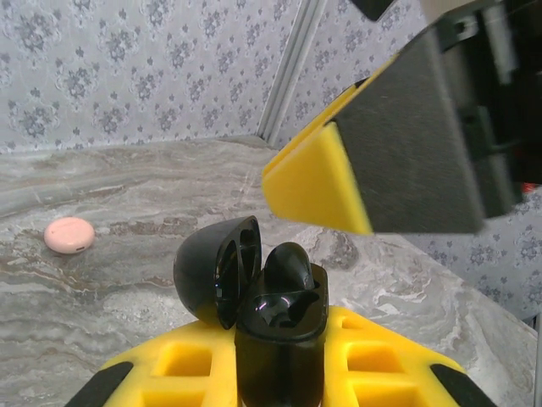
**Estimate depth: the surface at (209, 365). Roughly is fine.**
About 0.06m.

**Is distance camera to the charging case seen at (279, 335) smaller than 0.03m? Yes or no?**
No.

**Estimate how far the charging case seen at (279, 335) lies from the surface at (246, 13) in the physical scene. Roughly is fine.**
About 0.73m.

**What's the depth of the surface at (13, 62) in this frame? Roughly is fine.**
About 0.43m.

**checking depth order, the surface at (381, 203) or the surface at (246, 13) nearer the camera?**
The surface at (381, 203).

